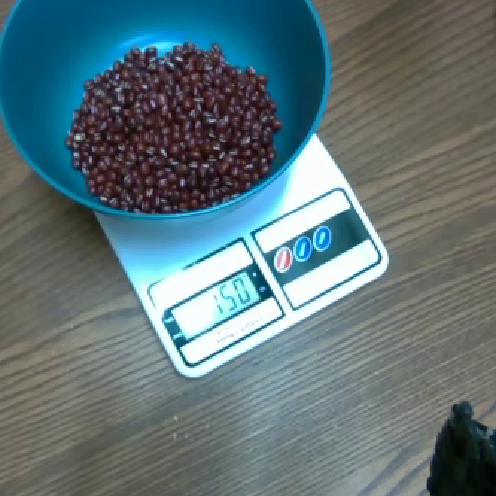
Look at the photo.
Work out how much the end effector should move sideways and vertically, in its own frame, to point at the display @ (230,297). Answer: right 11 millimetres, down 76 millimetres
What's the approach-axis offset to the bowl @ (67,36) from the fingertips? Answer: ~241 millimetres
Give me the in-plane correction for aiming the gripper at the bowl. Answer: left 84 millimetres, up 70 millimetres
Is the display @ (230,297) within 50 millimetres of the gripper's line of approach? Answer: no
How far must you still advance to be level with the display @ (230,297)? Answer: ~189 millimetres
